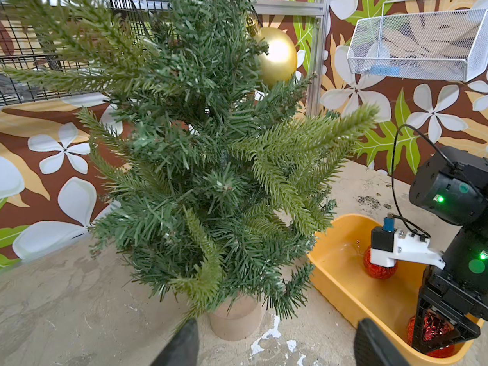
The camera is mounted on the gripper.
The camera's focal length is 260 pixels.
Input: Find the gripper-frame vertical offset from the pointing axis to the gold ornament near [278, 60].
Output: Up 7.5 cm
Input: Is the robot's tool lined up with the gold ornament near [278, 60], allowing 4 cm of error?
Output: No
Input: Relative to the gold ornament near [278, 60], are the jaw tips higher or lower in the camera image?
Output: Lower
